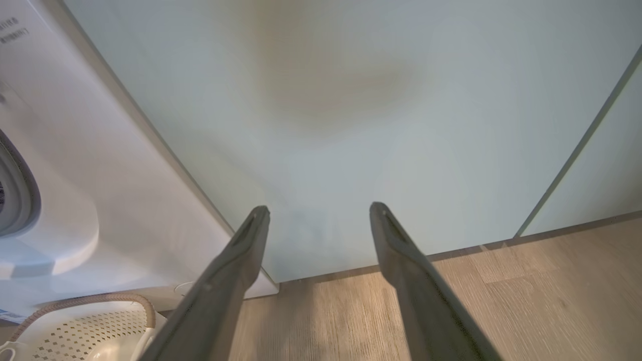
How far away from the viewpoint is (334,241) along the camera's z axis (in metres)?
0.333

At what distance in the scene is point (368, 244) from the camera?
351 millimetres

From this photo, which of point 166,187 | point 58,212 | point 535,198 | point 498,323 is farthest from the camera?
point 498,323

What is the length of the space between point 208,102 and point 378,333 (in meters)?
0.427

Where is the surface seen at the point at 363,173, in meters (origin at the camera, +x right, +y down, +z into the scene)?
(0.045, -0.007, 0.244)

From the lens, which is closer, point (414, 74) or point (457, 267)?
point (414, 74)

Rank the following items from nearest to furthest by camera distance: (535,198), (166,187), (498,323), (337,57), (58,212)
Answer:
(337,57), (166,187), (58,212), (535,198), (498,323)

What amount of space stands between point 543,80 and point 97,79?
1.088 ft

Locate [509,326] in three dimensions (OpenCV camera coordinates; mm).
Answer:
(307, 236, 378)

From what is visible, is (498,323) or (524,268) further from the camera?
(524,268)

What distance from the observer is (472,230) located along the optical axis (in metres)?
0.358

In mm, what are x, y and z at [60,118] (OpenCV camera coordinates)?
(-188, -45, 169)

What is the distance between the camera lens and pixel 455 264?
18.24 inches

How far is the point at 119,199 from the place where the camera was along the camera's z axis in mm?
233

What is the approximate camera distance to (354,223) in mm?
307

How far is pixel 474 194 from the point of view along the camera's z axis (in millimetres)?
292

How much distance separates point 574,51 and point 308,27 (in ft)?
0.669

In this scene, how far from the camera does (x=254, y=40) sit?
150 mm

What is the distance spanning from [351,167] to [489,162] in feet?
0.493

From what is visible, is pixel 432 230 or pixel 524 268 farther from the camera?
pixel 524 268

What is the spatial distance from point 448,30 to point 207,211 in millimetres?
264

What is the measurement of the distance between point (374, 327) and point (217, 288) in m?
0.428

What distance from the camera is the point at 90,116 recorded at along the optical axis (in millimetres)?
171
